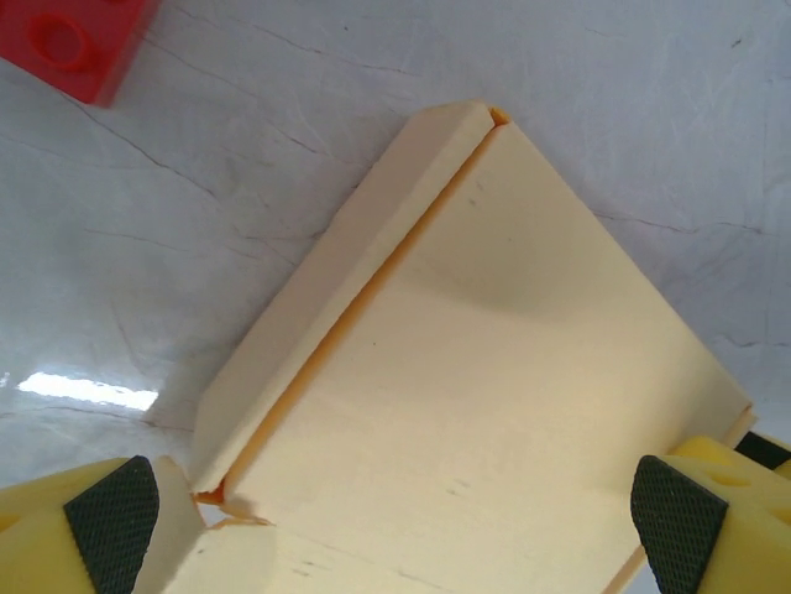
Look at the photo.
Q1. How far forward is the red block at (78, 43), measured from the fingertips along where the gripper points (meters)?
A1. 0.034 m in the pointing direction.

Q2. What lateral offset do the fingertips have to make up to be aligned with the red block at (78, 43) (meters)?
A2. 0.059 m to the left, more or less.

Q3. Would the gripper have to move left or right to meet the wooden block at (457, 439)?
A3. I'm going with right.

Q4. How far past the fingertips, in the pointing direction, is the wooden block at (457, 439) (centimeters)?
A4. The wooden block at (457, 439) is 2.2 cm ahead.

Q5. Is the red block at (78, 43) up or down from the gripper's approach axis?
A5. Go up.

